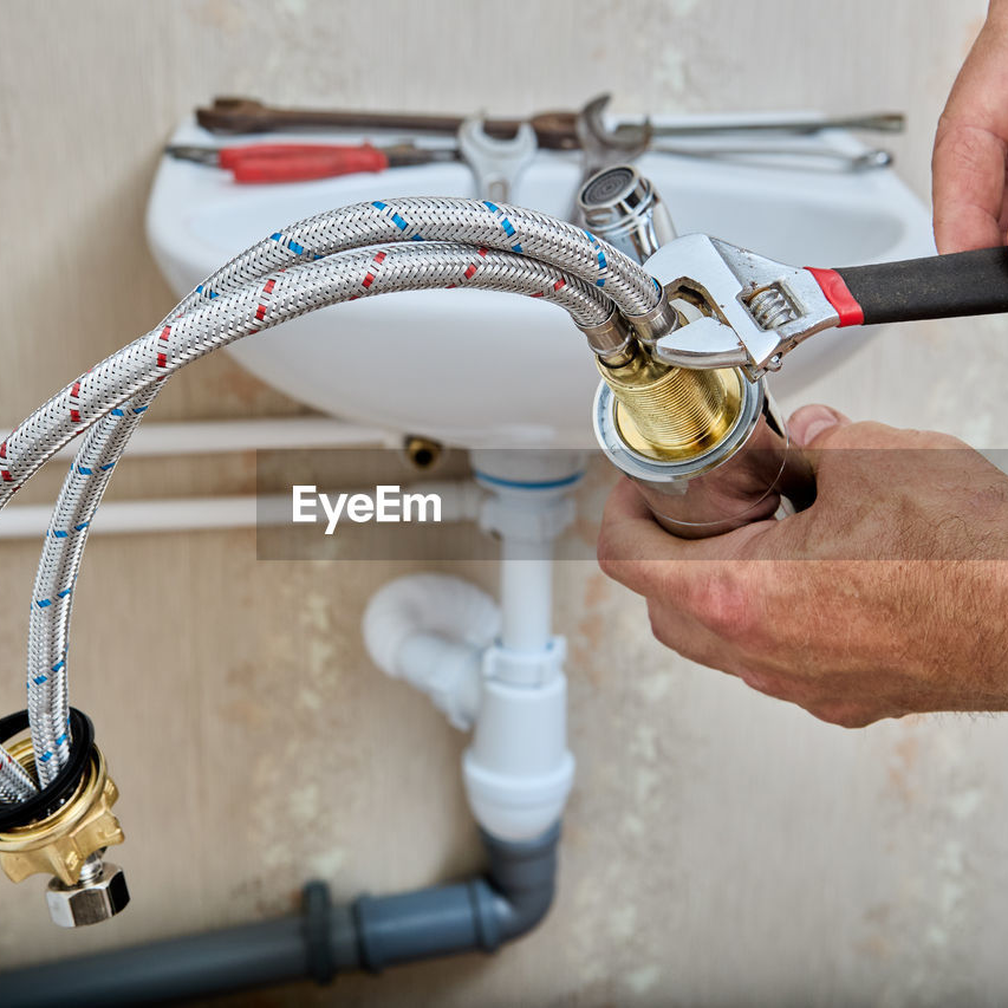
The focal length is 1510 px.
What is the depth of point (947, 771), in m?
1.147
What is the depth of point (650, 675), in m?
1.090
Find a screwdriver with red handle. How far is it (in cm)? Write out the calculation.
Pixel: (310, 160)
Edge pixels: (170, 156), (455, 156)
Apparent size = 455 - 170 = 285 px
Actual size ~ 15.3 cm
Depth = focal length * actual size / apparent size = 1510 * 15.3 / 285 = 81.1 cm
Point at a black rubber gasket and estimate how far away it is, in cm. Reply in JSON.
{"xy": [33, 806], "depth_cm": 46.1}
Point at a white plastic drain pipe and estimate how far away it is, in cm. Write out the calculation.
Pixel: (493, 658)
Edge pixels: (478, 453), (508, 840)
Apparent size = sqrt((508 - 478)**2 + (840 - 453)**2) = 388 px
Actual size ~ 24.6 cm
Depth = focal length * actual size / apparent size = 1510 * 24.6 / 388 = 95.7 cm
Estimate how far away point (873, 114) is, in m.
0.952
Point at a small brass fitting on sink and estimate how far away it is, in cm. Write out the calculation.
Pixel: (62, 830)
Edge pixels: (7, 877), (115, 785)
Apparent size = sqrt((115 - 7)**2 + (877 - 785)**2) = 142 px
Actual size ~ 4.4 cm
Depth = focal length * actual size / apparent size = 1510 * 4.4 / 142 = 46.8 cm
